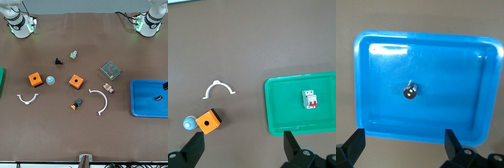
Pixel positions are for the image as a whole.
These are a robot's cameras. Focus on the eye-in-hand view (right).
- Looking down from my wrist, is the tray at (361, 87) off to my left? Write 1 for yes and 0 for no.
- 1
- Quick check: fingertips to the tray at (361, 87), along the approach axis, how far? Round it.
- 17 centimeters
